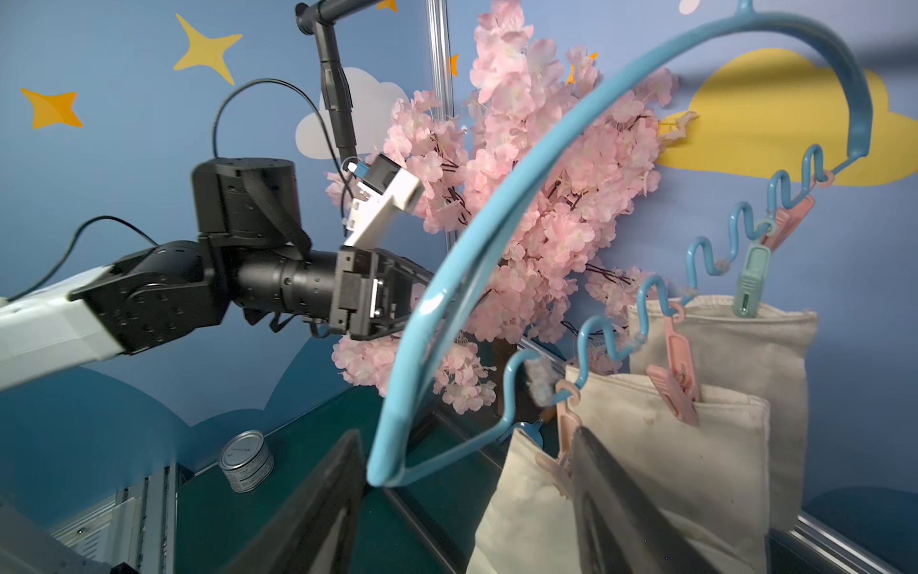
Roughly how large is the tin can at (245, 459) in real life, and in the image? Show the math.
True size ~ 9.4 cm
Edges: (233, 438), (259, 483)
Apparent size = sqrt((259 - 233)**2 + (483 - 438)**2) = 52 px
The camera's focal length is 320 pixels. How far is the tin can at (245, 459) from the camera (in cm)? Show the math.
Depth = focal length * true size / apparent size = 320 * 9.4 / 52 = 57.8 cm
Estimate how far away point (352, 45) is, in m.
0.652
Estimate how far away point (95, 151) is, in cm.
47.8
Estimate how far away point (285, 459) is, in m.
0.661
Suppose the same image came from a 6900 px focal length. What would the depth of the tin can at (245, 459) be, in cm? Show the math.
Depth = focal length * true size / apparent size = 6900 * 9.4 / 52 = 1247.3 cm
